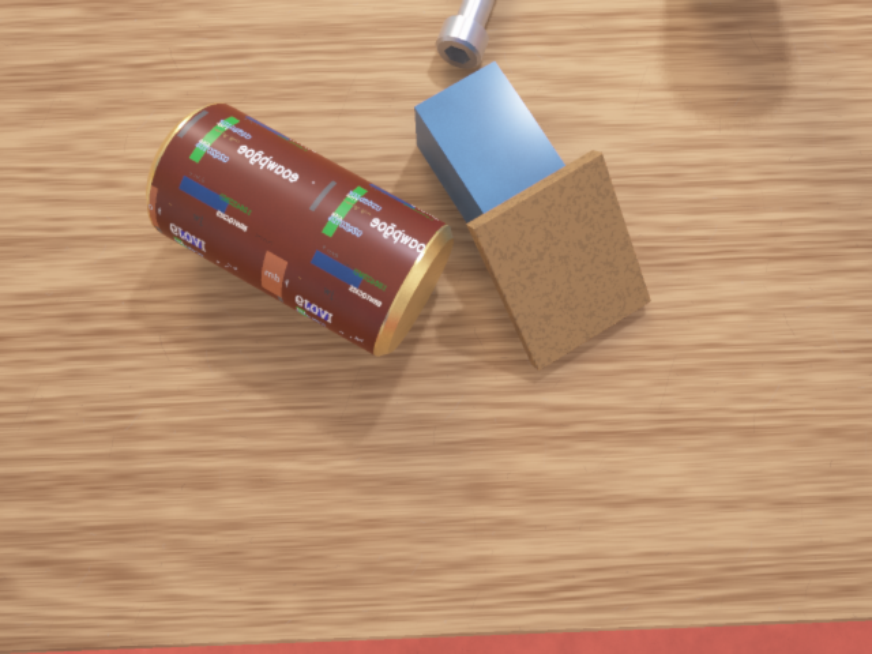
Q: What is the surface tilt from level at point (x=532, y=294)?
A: 36 deg.
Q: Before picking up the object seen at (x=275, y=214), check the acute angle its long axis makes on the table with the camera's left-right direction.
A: 30 deg.
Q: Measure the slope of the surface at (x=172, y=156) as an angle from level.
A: 10 deg.
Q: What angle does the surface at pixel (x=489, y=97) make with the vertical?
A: 90 deg.
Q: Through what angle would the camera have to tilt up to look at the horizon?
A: 81 deg.
